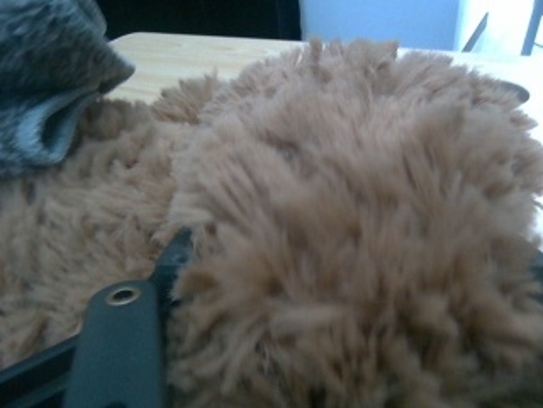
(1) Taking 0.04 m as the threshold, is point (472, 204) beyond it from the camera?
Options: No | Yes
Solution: Yes
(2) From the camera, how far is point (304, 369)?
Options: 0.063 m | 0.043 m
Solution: 0.063 m
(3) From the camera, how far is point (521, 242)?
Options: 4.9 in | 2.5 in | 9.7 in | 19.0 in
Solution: 2.5 in
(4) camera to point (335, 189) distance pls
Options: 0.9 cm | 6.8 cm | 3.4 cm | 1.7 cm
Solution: 6.8 cm
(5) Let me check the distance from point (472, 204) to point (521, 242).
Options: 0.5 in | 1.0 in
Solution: 0.5 in
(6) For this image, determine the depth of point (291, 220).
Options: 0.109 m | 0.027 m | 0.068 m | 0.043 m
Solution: 0.068 m
